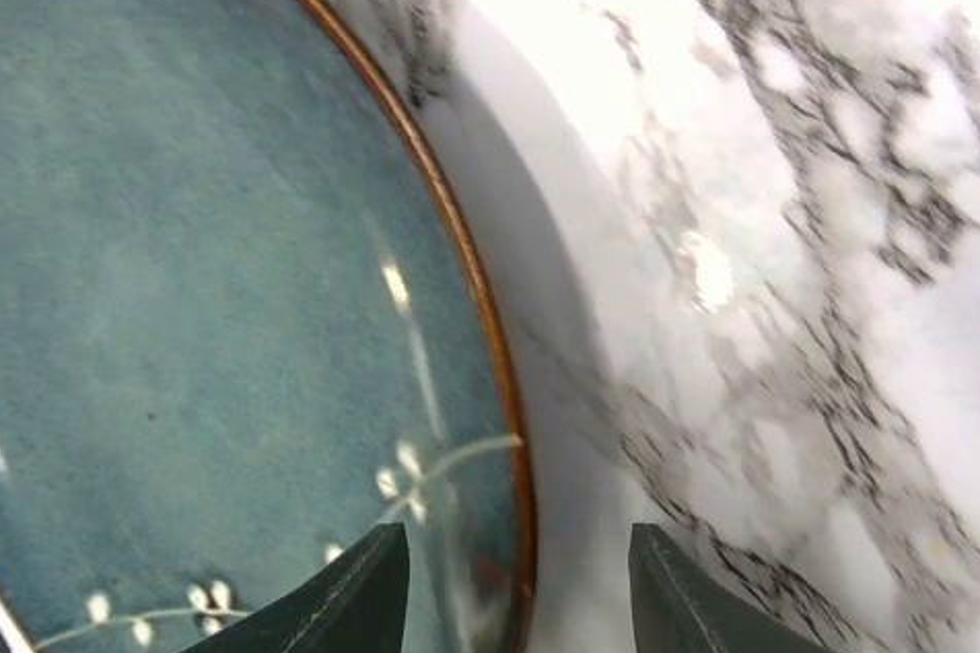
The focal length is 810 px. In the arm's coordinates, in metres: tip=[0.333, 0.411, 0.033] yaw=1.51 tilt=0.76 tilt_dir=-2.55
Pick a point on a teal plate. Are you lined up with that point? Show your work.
Teal plate: at (198, 349)
Going straight down, the gripper lands at: (516, 543)
Offset right in the image: about -0.090 m
Offset up in the image: about 0.028 m
Image right, in the arm's axes = (cos(yaw), sin(yaw)) = (cos(1.51), sin(1.51)) = (0.061, 0.998)
Image up, in the arm's axes = (-sin(yaw), cos(yaw)) = (-0.998, 0.061)
Move = offset right * image right + offset up * image up = -0.090 * (0.061, 0.998) + 0.028 * (-0.998, 0.061) = (-0.033, -0.088) m
Goal = tip + move = (0.333, 0.411) + (-0.033, -0.088) = (0.300, 0.323) m
Length of the move = sqrt((-0.033)^2 + (-0.088)^2) = 0.094 m
Lined up (within 0.02 m)? 0.094 >= 0.02, so no
